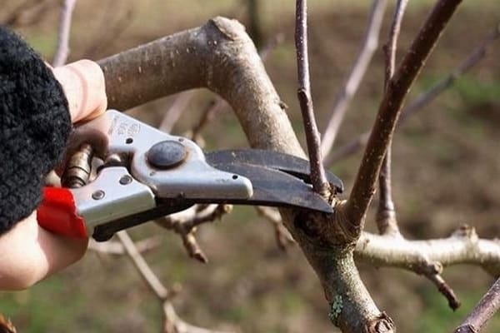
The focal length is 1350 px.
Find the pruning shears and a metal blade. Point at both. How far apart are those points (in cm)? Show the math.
Pruning shears: pixel (164, 177), depth ≈ 66.5 cm
Metal blade: pixel (270, 162), depth ≈ 66.3 cm
Gap in the image plane ≈ 5.2 cm
Depth gap = 66.5 − 66.3 = 0.2 cm
Straight-line distance = √(gap in the image plane² + depth gap²) = √(5.2² + 0.2²) = 5.2 cm
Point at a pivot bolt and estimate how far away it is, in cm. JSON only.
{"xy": [167, 154], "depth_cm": 68.2}
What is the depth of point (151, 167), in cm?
67.7
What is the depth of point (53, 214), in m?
0.64
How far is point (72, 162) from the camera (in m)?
0.68
